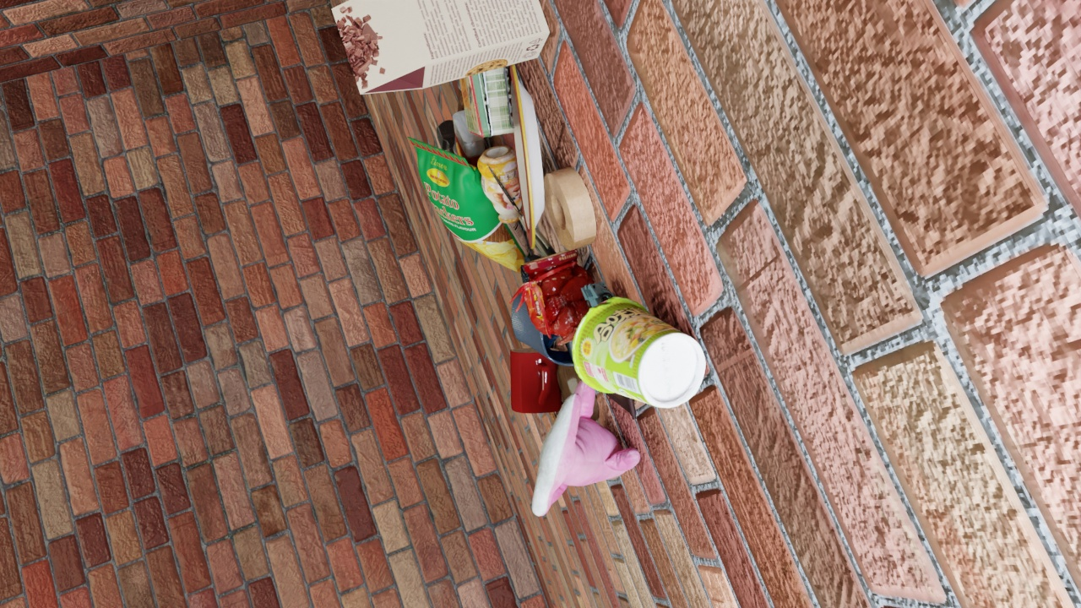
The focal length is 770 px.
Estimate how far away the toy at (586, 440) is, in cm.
101.8
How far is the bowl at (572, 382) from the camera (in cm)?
118.7
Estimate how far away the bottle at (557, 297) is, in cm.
95.0
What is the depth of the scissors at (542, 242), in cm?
107.4
